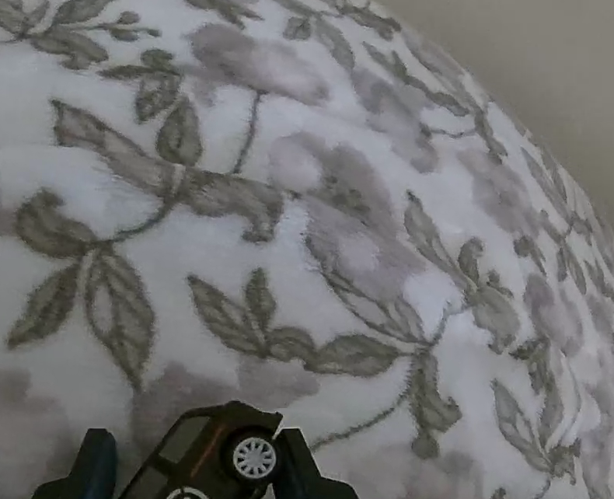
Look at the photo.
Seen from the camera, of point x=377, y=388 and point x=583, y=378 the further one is point x=583, y=378.
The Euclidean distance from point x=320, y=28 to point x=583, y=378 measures 0.25 m.
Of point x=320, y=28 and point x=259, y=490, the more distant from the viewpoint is point x=320, y=28.
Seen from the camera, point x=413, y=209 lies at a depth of 0.22 m.
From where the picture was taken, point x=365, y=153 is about 0.22 m away.
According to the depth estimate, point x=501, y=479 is 0.18 m from the camera.
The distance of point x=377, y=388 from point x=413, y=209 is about 0.09 m.
